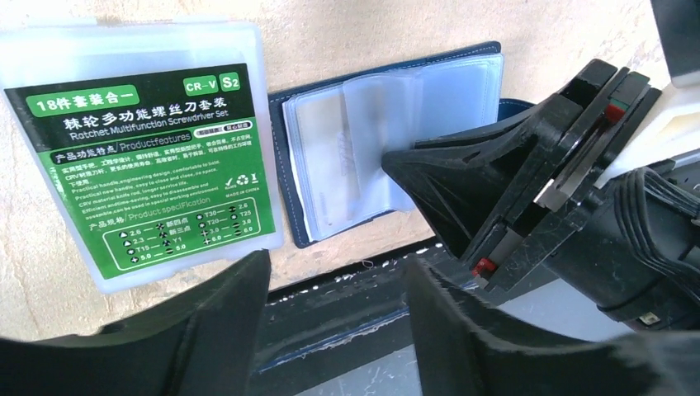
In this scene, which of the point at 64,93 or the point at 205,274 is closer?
the point at 64,93

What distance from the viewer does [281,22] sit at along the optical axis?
17.2 centimetres

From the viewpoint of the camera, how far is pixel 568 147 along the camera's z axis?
0.377 feet

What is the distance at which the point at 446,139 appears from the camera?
0.199m

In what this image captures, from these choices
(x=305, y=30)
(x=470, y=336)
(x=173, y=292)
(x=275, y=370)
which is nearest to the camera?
(x=470, y=336)

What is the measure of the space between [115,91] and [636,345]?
0.490 ft

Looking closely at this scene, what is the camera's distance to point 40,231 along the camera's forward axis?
0.553ft

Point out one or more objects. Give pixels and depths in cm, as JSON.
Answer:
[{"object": "green label", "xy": [141, 157], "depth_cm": 13.4}]

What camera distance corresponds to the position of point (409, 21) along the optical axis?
20.0cm

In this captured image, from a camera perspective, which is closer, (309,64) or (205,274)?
(309,64)

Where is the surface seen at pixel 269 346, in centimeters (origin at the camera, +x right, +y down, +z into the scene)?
(-6.5, 10.9, 26.6)

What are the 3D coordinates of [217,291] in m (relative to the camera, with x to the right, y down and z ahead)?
(-0.038, 0.025, 0.096)

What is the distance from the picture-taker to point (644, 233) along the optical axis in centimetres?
12.4

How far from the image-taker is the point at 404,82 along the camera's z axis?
0.207m

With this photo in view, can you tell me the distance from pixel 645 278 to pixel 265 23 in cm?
19.2

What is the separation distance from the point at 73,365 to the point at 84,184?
4.34 inches

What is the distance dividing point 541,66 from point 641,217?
175 millimetres

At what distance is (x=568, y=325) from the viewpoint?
488 mm
